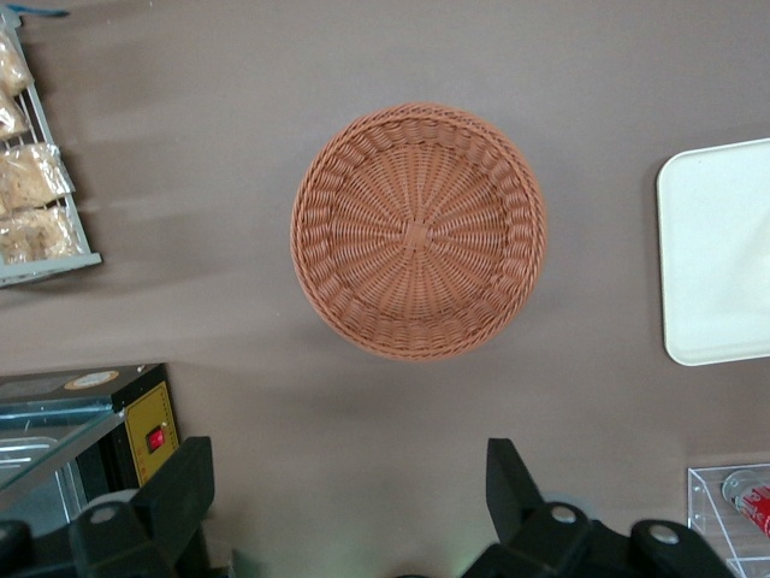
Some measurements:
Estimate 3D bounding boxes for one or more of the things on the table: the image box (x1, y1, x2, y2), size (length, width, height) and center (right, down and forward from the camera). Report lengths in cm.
round wicker basket: [291, 104, 546, 360], [28.4, 28.0, 5.9], [3.8, -6.3, 56.1] cm

